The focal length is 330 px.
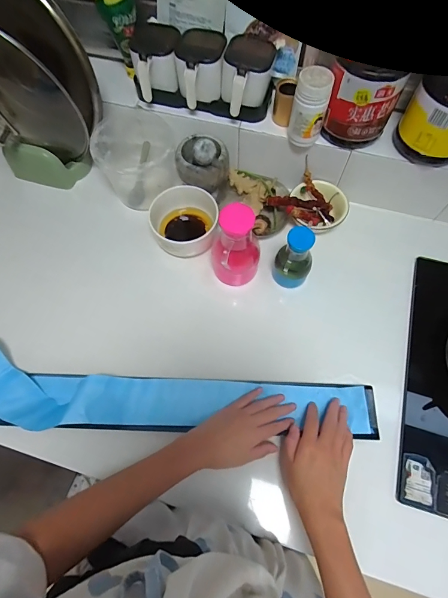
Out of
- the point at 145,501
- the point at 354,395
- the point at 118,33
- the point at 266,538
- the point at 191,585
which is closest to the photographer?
the point at 191,585

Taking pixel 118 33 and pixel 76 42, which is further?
pixel 118 33

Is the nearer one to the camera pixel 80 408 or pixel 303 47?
pixel 80 408

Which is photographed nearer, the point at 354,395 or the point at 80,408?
the point at 80,408

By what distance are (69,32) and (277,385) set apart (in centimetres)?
63.3

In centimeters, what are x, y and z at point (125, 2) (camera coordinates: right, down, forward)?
(-16.1, -48.4, 54.4)

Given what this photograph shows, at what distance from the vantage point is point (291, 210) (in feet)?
1.977

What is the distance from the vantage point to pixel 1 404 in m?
0.497

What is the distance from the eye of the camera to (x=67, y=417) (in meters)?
0.448

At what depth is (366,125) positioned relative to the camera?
52.6 centimetres

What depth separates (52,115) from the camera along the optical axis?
0.656 metres

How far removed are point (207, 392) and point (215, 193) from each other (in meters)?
0.376

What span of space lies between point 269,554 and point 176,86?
72.3 cm

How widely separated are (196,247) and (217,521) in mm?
406

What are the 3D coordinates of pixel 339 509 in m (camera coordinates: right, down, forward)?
(0.139, 0.252, 0.401)

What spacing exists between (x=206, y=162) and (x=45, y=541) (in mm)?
530

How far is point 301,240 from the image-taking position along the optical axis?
1.677 feet

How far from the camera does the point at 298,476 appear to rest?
0.425m

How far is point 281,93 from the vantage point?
1.839ft

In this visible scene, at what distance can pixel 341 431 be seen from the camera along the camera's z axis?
1.541ft

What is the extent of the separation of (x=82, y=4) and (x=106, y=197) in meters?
0.373

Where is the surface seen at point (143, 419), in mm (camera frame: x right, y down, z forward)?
(-122, 182, 506)

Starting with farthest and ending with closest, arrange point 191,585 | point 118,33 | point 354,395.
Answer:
1. point 118,33
2. point 354,395
3. point 191,585
